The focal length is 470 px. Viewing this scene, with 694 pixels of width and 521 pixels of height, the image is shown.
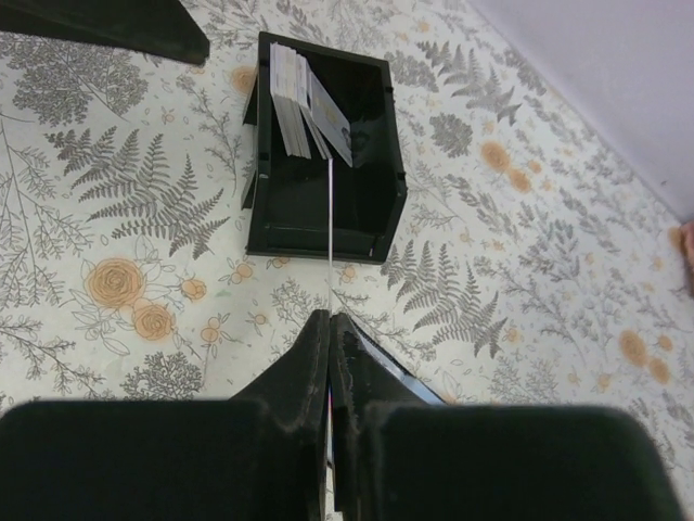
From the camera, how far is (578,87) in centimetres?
65.0

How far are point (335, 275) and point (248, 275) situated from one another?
78mm

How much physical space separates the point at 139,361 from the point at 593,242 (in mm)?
506

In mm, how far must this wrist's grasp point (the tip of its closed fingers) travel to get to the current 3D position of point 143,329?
243

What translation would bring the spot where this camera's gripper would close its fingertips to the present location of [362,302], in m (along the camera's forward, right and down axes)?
(0.269, 0.019, 0.017)

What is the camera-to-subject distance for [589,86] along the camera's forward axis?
642mm

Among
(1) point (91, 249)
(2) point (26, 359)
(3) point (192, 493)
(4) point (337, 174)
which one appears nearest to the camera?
(3) point (192, 493)

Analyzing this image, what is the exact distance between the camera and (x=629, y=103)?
626mm

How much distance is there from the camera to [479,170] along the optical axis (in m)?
0.534

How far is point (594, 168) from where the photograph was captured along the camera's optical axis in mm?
616

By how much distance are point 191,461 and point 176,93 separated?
17.78 inches

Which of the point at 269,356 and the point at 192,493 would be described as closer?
the point at 192,493

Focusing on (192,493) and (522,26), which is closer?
(192,493)

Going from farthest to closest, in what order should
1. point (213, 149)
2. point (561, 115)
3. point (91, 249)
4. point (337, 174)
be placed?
point (561, 115), point (337, 174), point (213, 149), point (91, 249)

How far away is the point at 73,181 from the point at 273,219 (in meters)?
0.161

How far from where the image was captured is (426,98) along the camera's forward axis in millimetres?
547

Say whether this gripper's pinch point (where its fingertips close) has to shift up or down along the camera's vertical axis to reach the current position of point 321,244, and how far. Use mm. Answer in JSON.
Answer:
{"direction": "up", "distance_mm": 33}

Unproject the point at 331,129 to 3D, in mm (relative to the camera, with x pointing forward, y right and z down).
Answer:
(429, -15, -119)

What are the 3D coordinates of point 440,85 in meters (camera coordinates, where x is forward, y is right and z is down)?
(0.564, 0.111, -0.209)

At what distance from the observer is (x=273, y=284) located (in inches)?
15.44

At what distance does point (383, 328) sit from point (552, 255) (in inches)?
9.29

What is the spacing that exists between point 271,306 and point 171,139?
172mm

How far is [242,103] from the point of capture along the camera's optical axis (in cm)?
44.7

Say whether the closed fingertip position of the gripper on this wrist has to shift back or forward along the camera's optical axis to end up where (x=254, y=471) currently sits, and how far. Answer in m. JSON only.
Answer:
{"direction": "back", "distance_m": 0.115}

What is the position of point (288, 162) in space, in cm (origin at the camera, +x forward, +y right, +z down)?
(43.8, -5.5, -9.2)

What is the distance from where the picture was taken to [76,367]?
316 mm

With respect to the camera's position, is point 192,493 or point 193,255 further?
point 193,255
